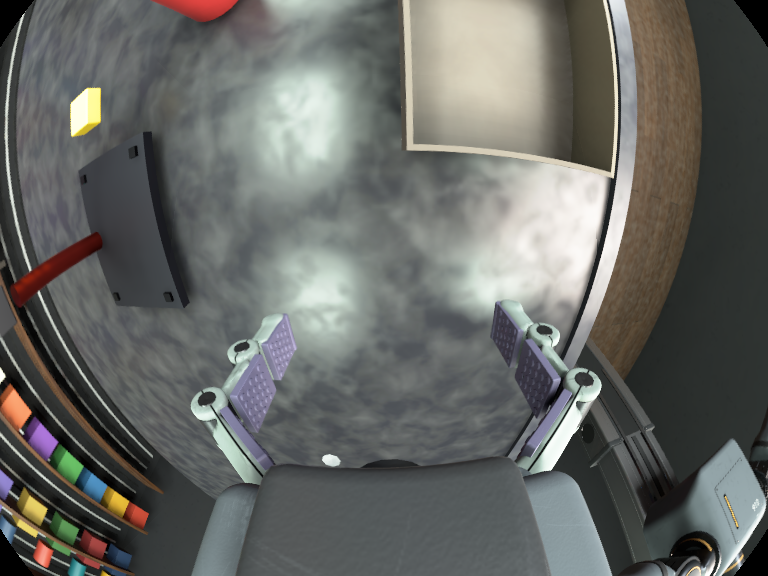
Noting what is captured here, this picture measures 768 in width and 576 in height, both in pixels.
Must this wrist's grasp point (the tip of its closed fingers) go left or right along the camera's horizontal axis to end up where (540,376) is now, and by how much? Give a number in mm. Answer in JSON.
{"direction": "right", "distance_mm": 53}

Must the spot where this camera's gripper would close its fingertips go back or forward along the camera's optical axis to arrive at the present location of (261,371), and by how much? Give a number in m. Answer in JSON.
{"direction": "back", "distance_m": 0.037}

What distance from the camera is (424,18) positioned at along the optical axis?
113 millimetres

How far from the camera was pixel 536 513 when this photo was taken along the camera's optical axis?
0.101 ft

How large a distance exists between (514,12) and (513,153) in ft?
0.41

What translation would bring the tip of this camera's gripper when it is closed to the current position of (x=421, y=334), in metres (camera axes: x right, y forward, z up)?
(0.033, 0.126, -0.026)

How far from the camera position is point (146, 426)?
0.44 metres

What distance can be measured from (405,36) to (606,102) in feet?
0.42

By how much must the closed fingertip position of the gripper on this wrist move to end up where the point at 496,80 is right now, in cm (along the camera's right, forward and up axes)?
(6.9, -0.7, 15.5)

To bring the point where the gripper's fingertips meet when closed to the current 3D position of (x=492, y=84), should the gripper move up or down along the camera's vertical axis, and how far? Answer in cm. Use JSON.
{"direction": "up", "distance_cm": 15.2}

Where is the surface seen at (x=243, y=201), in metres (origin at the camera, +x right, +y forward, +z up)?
(-0.119, 0.202, 0.073)

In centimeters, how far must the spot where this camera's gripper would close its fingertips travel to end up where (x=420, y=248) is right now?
10.2

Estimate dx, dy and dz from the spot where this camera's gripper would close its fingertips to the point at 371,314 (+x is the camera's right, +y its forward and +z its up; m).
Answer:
(-0.016, 0.115, -0.005)

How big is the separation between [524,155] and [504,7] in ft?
0.41

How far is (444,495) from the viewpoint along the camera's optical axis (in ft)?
0.07

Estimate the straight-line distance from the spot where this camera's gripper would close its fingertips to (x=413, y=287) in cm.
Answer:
10.5

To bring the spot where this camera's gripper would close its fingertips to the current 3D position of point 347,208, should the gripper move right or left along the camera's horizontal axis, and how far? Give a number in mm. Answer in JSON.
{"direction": "left", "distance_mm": 33}

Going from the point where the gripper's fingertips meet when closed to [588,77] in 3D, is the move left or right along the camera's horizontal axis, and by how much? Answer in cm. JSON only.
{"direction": "right", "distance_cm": 13.2}

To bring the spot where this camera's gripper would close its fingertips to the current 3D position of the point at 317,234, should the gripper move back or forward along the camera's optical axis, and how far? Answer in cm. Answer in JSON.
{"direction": "forward", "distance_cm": 7.8}

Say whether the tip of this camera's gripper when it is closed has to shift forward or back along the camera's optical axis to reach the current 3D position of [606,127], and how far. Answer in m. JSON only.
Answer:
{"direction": "back", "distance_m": 0.031}
